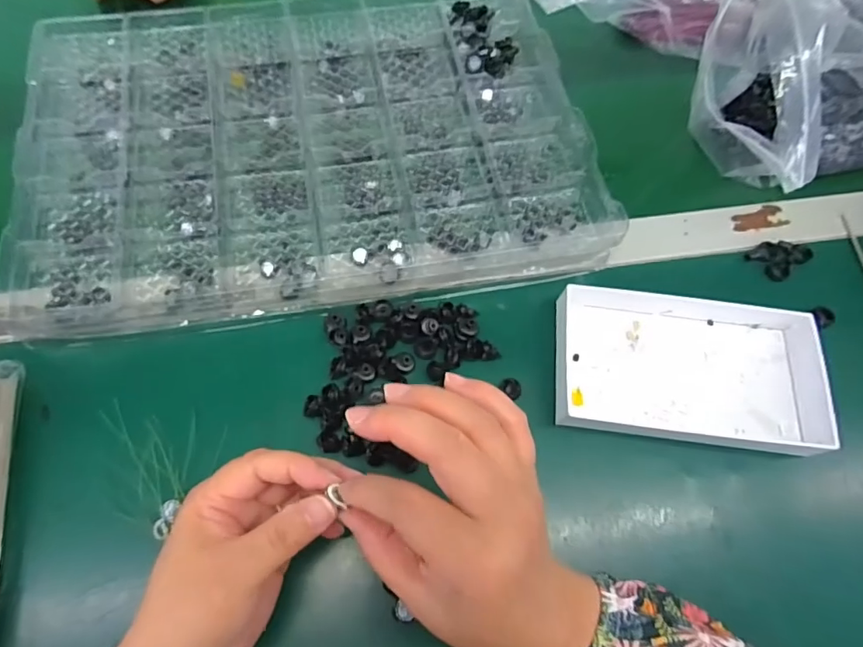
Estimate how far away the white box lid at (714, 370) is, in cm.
35.4
